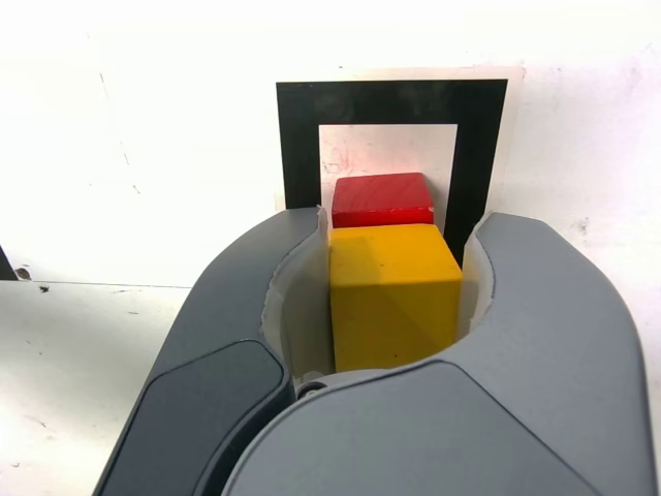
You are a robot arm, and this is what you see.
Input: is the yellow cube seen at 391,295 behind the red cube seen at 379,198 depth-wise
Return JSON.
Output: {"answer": false}
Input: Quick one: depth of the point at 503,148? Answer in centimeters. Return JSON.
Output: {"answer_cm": 17.9}
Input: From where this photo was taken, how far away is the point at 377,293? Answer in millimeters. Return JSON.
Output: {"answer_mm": 118}
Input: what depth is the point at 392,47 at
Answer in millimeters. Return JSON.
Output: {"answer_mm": 163}
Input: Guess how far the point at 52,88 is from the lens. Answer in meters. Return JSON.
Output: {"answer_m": 0.184}
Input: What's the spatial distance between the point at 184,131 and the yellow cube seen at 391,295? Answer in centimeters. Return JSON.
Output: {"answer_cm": 13.1}
